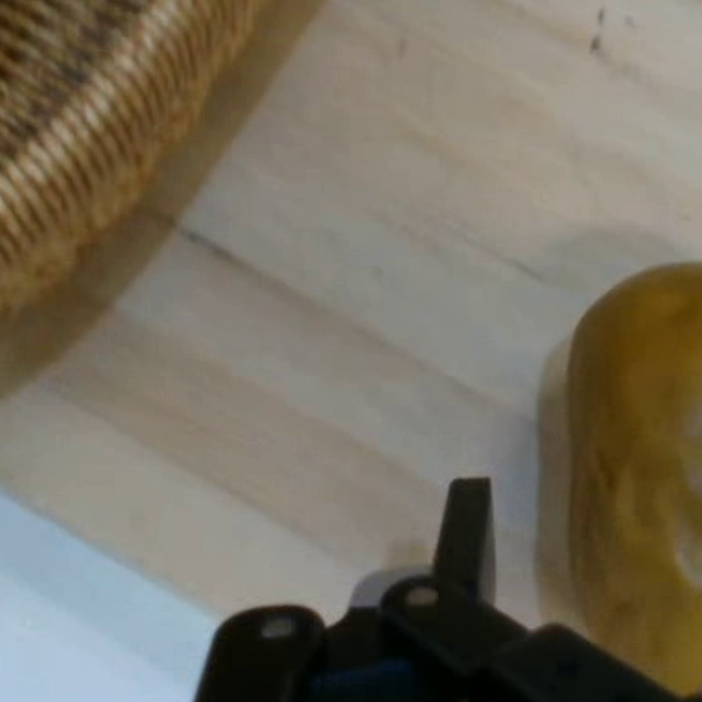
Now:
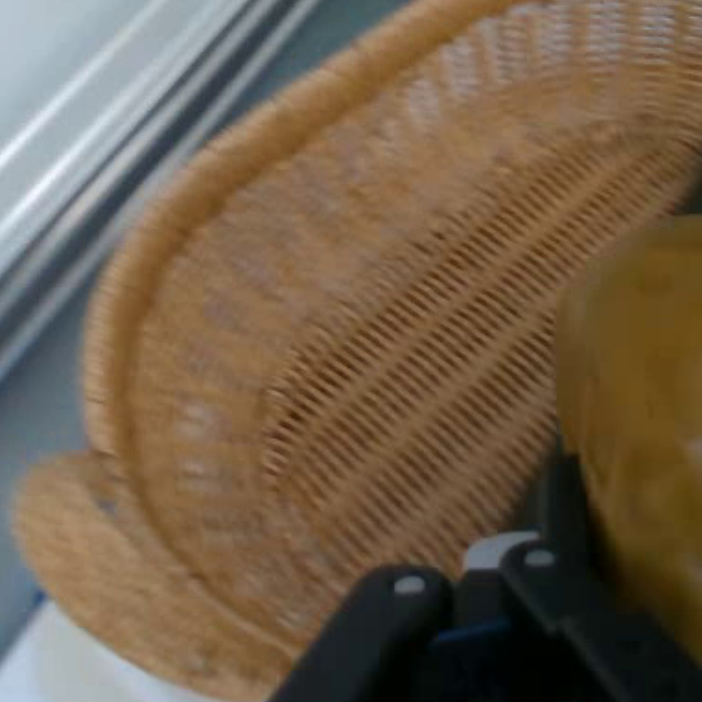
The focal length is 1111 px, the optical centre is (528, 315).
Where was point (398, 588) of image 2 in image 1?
on the gripper
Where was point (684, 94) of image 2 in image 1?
out of view
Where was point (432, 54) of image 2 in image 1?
out of view
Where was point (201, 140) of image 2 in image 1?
out of view
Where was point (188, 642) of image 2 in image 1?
out of view
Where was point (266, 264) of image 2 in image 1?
out of view
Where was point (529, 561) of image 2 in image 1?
on the gripper
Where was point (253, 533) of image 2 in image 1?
out of view
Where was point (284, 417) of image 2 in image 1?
out of view
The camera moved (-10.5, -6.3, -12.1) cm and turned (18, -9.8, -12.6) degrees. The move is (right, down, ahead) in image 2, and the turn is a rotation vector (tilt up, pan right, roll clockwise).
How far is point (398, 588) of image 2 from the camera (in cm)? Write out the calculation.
Match in image 1: it moves with the camera, so can't triangulate
Depth by eye ~ 13.0 cm
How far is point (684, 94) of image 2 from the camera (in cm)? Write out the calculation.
Match in image 1: out of view, so can't triangulate
Depth by eye ~ 52.3 cm
